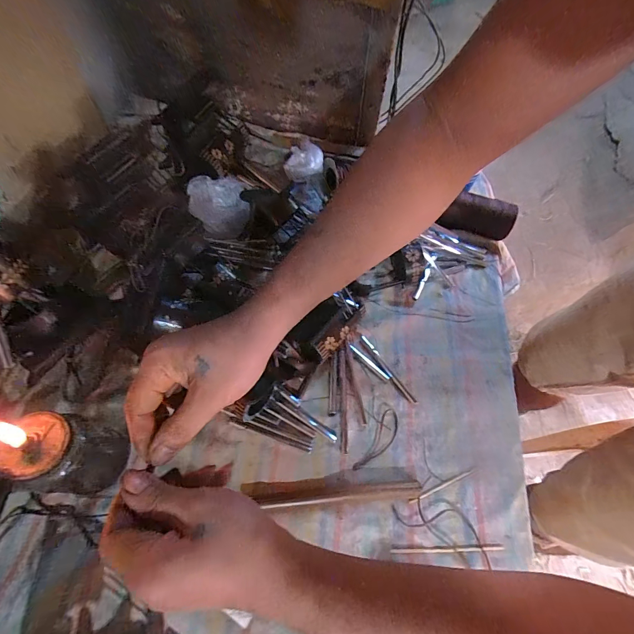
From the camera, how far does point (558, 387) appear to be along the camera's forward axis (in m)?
0.616

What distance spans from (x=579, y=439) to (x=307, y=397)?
2.130ft

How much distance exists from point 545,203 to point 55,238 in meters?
1.447

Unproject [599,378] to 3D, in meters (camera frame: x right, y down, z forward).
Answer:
(0.431, 0.094, 0.531)

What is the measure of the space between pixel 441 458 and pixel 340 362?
181 millimetres

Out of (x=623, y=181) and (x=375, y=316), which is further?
(x=623, y=181)

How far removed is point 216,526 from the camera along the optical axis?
0.697 feet

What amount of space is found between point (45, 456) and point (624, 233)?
1.563 meters

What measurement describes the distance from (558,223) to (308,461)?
50.53 inches

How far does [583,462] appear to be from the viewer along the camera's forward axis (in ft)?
1.661

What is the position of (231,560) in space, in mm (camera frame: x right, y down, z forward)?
(-50, 142, 202)

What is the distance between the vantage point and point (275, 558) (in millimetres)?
207

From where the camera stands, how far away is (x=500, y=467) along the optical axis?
17.65 inches

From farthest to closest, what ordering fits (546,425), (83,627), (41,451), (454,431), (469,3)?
(469,3), (546,425), (454,431), (83,627), (41,451)

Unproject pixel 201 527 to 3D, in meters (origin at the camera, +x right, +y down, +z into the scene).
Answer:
(-0.070, 0.128, 0.211)

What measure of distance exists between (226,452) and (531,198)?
4.459ft

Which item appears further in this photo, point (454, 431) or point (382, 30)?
point (382, 30)

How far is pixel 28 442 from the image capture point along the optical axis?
0.295m

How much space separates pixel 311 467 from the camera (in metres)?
0.431

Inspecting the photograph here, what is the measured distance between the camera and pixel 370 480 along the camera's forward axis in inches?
17.03

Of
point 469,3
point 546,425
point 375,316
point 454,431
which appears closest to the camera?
point 454,431

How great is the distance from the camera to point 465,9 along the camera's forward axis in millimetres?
1278

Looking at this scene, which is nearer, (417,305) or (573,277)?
(417,305)
